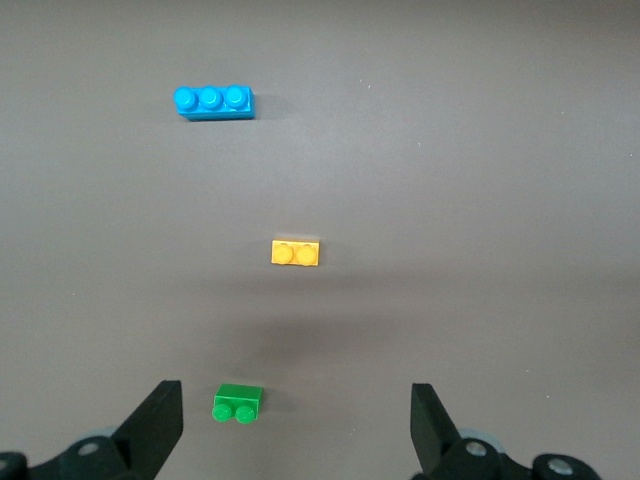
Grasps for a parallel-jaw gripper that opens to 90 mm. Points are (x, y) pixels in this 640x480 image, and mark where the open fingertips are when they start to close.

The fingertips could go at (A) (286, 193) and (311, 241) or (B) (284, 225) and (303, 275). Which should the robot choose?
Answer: B

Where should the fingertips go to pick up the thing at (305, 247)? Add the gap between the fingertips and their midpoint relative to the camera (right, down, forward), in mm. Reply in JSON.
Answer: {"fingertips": [[295, 268], [297, 233]], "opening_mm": 50, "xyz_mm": [-37, 9, 545]}

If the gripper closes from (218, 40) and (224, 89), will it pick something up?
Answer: No

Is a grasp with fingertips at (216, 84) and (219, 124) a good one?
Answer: Yes

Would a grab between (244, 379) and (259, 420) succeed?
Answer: Yes

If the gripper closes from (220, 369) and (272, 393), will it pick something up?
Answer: No

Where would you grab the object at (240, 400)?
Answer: [[211, 391], [264, 411]]

